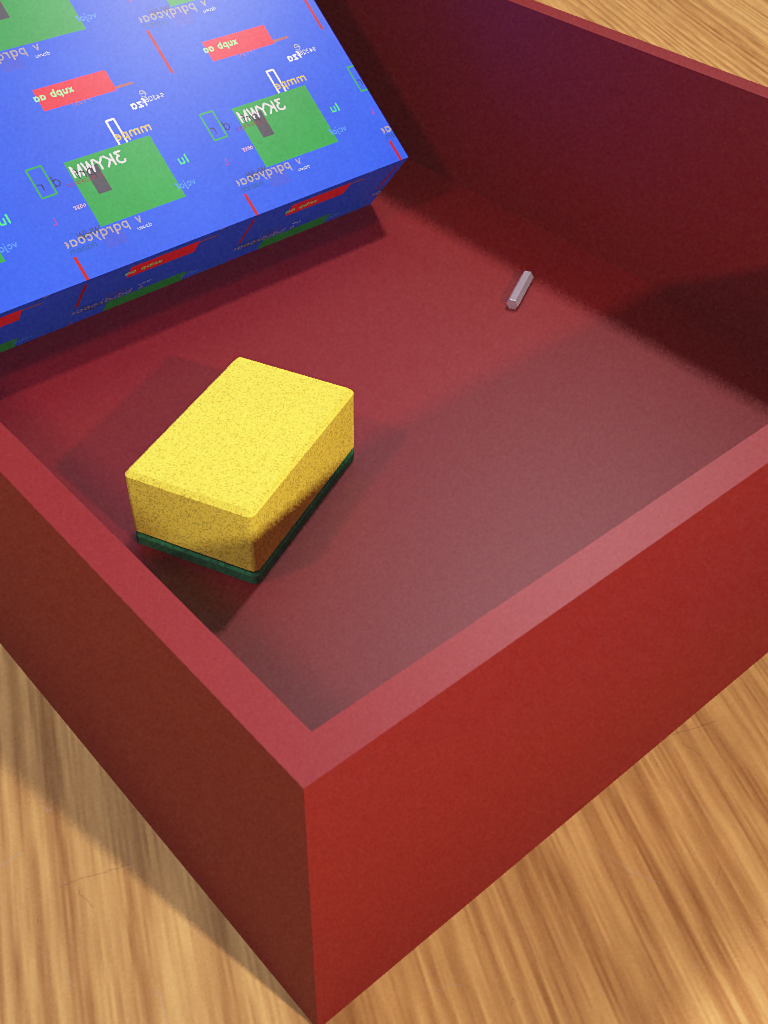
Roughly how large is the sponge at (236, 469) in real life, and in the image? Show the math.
Physical size ≈ 9.5 cm
Edges: (172, 554), (306, 377)
Apparent size = √((306 - 172)² + (554 - 377)²) = 222 px
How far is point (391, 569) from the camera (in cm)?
46.6
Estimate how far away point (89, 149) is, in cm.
56.6
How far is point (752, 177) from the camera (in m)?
0.55
